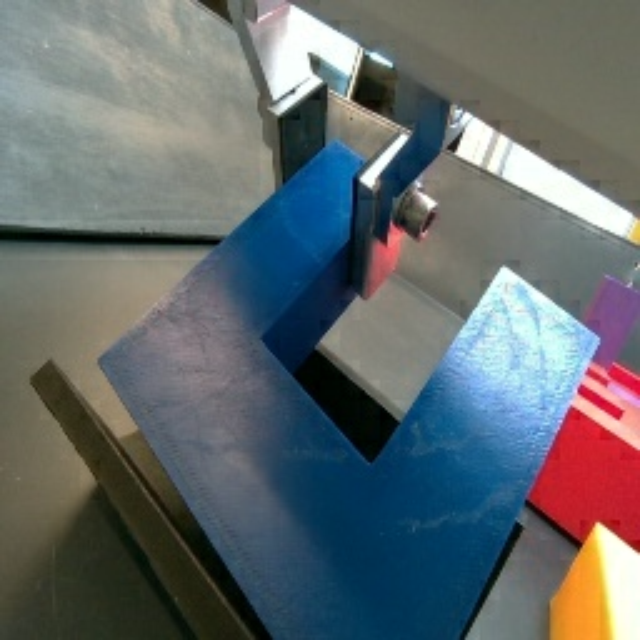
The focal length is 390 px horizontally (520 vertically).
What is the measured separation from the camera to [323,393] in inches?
5.86

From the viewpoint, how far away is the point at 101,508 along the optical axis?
0.410 ft

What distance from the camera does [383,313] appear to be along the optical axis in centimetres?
40.5

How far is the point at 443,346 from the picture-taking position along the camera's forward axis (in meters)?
0.40

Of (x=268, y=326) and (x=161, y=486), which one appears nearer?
(x=161, y=486)

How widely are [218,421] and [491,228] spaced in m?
0.47

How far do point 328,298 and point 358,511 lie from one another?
0.271ft

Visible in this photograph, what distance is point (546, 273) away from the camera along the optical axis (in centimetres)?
48.1

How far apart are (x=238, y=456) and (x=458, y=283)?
45.7cm

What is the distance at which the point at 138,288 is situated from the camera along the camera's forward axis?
242 mm

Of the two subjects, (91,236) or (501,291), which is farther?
(91,236)

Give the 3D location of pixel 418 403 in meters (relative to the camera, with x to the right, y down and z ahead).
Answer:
(0.040, 0.024, 0.146)

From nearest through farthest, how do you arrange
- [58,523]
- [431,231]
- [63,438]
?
[58,523], [63,438], [431,231]

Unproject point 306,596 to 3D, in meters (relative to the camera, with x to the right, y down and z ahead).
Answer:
(-0.002, 0.064, 0.119)

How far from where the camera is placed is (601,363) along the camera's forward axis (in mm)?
341

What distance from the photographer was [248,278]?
0.18 m

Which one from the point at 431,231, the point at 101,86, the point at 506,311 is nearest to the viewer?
the point at 506,311

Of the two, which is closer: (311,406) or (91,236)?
(311,406)

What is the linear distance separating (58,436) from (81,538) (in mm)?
37

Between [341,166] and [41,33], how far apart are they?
221mm

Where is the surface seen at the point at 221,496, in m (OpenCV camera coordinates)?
(-0.031, 0.045, 0.133)

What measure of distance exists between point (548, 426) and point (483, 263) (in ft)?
1.34

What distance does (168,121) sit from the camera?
0.34 metres
